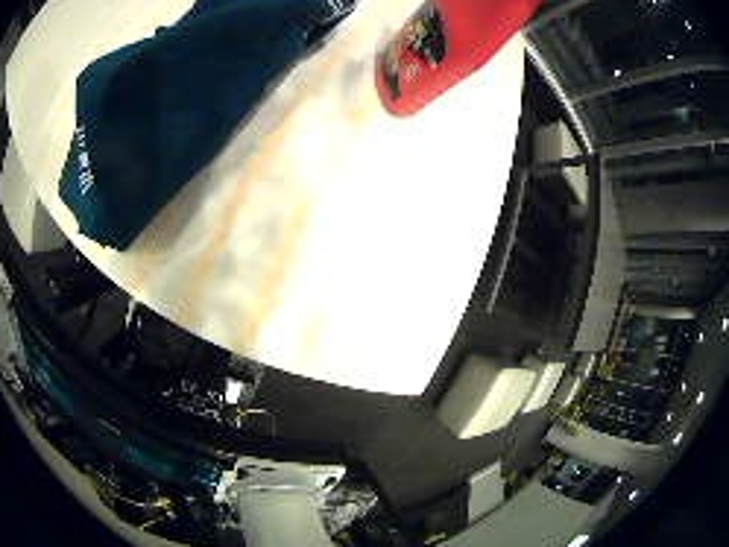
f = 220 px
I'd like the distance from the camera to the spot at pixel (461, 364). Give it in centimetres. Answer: The spot at pixel (461, 364) sits 137.1 centimeters from the camera.
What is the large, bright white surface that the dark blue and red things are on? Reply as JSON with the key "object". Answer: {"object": "table"}
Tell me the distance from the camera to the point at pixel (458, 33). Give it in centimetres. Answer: The estimated depth of the point at pixel (458, 33) from the camera is 9.5 centimeters.
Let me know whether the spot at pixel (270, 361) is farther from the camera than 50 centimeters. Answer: no
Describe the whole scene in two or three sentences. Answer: A wide, strongly curved view looks down on a brightly lit white tabletop, where a dark blue item and a red object with a dark patterned patch lie near the top. Around the table is a much darker indoor space with a grey floor, pale furniture or boxes and some clutter. Small bright lights show along the right side.
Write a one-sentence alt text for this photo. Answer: A fisheye view of a bright white table with a dark blue item and a red object on it, in a dim room.
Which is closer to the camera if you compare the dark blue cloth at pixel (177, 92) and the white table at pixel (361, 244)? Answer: In this photo, of the dark blue cloth at pixel (177, 92) and the white table at pixel (361, 244), the one closer to the camera is the dark blue cloth.
